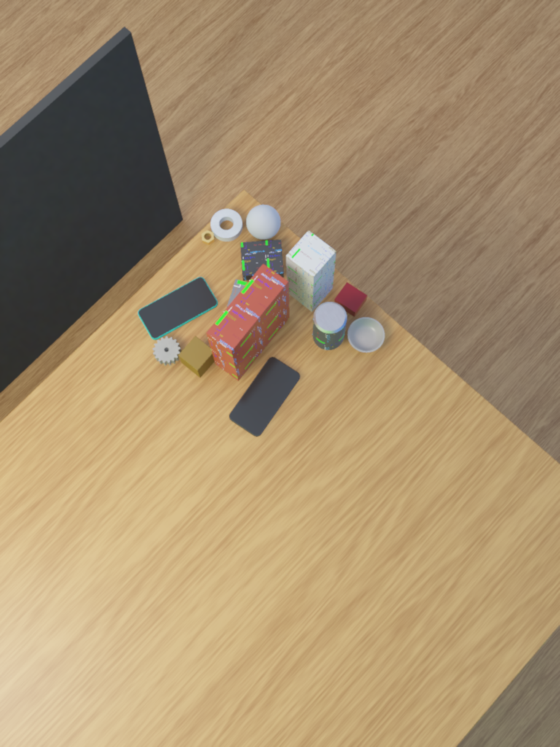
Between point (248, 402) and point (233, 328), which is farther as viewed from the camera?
point (248, 402)

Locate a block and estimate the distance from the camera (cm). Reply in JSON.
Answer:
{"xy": [197, 357], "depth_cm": 190.2}

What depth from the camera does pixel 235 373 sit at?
1.890 meters

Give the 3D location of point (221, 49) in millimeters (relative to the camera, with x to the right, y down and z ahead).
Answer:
(-180, -992, 2883)

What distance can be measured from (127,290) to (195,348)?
83.4 cm

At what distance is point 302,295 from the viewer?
6.336ft

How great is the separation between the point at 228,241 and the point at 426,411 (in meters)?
0.560

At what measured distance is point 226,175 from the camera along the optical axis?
9.084 ft

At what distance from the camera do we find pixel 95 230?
7.749ft

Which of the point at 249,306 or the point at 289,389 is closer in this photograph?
the point at 249,306

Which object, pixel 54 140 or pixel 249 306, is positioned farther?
pixel 54 140

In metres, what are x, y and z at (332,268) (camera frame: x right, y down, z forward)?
(0.105, -0.210, 1.873)

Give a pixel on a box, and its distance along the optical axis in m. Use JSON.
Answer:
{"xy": [260, 256], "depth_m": 1.991}

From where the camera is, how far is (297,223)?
2.724 metres

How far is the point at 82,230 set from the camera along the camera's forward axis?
2303mm

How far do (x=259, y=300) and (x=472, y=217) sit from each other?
3.819 ft

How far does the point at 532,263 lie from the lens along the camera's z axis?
267.7 centimetres

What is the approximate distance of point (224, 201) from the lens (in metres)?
2.746

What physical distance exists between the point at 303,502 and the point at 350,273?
3.221ft
